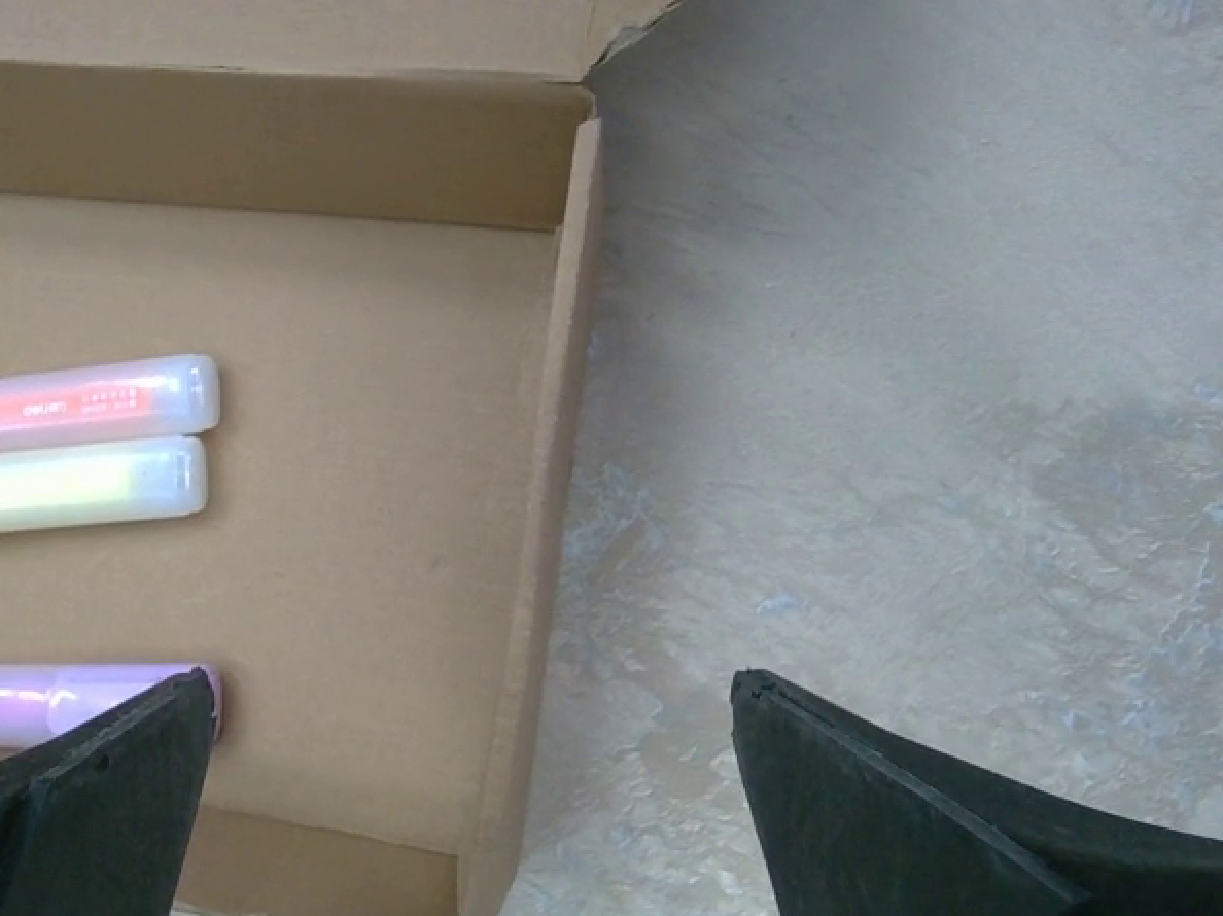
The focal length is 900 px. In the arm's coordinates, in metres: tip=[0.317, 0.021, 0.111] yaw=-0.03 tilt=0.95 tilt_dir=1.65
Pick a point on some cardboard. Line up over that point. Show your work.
Cardboard: pixel (311, 217)
Spot straight below the gripper: (501, 655)
Error right in the image: about -0.066 m
Error up in the image: about 0.129 m
Image right, in the arm's axes = (cos(yaw), sin(yaw)) = (cos(-0.03), sin(-0.03)) = (1.000, -0.030)
Image up, in the arm's axes = (-sin(yaw), cos(yaw)) = (0.030, 1.000)
Move = error right * image right + error up * image up = -0.066 * (1.000, -0.030) + 0.129 * (0.030, 1.000) = (-0.062, 0.131) m
Target = tip + move = (0.317, 0.021) + (-0.062, 0.131) = (0.255, 0.152) m
Length of the move = sqrt((-0.062)^2 + 0.131^2) = 0.145 m
Lined up before moving (within 0.02 m)? 0.145 >= 0.02, so no
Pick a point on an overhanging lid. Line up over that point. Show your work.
Overhanging lid: pixel (523, 46)
Spot straight below the gripper: (501, 655)
Error right in the image: about 0.005 m
Error up in the image: about 0.139 m
Image right, in the arm's axes = (cos(yaw), sin(yaw)) = (cos(-0.03), sin(-0.03)) = (1.000, -0.030)
Image up, in the arm's axes = (-sin(yaw), cos(yaw)) = (0.030, 1.000)
Move = error right * image right + error up * image up = 0.005 * (1.000, -0.030) + 0.139 * (0.030, 1.000) = (0.009, 0.139) m
Target = tip + move = (0.317, 0.021) + (0.009, 0.139) = (0.326, 0.160) m
Length of the move = sqrt(0.009^2 + 0.139^2) = 0.139 m
Lined up before moving (within 0.02 m)? 0.139 >= 0.02, so no
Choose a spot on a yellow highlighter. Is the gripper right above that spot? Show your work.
Yellow highlighter: pixel (106, 482)
Spot straight below the gripper: (501, 655)
Error right in the image: about -0.119 m
Error up in the image: about 0.045 m
Image right, in the arm's axes = (cos(yaw), sin(yaw)) = (cos(-0.03), sin(-0.03)) = (1.000, -0.030)
Image up, in the arm's axes = (-sin(yaw), cos(yaw)) = (0.030, 1.000)
Move = error right * image right + error up * image up = -0.119 * (1.000, -0.030) + 0.045 * (0.030, 1.000) = (-0.118, 0.049) m
Target = tip + move = (0.317, 0.021) + (-0.118, 0.049) = (0.199, 0.070) m
Length of the move = sqrt((-0.118)^2 + 0.049^2) = 0.128 m
Lined up (within 0.02 m)? 0.128 >= 0.02, so no
